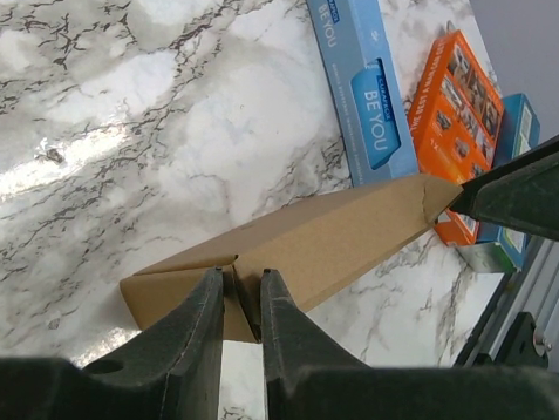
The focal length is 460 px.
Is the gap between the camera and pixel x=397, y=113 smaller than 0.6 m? Yep
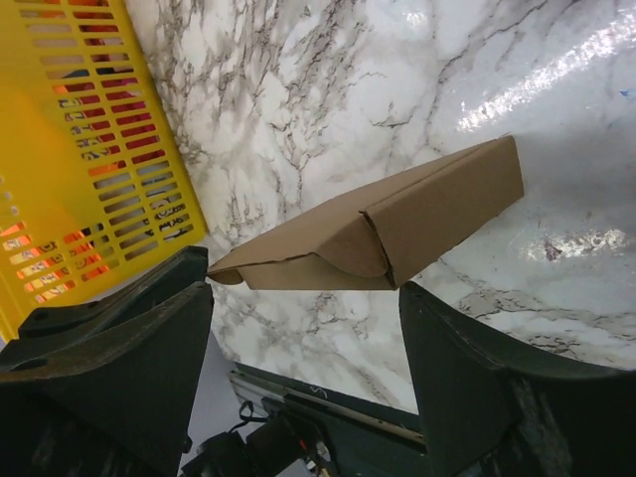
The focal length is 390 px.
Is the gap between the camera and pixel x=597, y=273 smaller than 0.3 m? Yep
